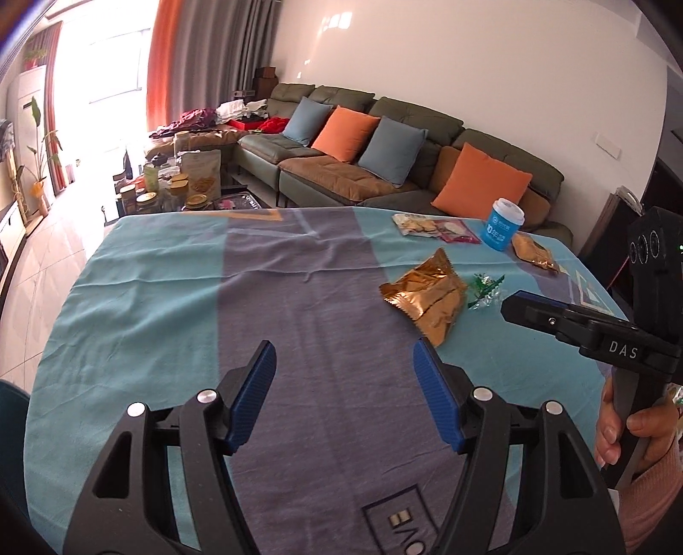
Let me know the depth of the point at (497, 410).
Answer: Approx. 6.3 cm.
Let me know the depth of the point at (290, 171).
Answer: Approx. 148.0 cm.
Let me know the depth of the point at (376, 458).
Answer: Approx. 13.4 cm.
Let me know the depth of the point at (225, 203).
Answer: Approx. 92.7 cm.
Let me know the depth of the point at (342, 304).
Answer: Approx. 23.3 cm.
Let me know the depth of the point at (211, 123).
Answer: Approx. 208.4 cm.
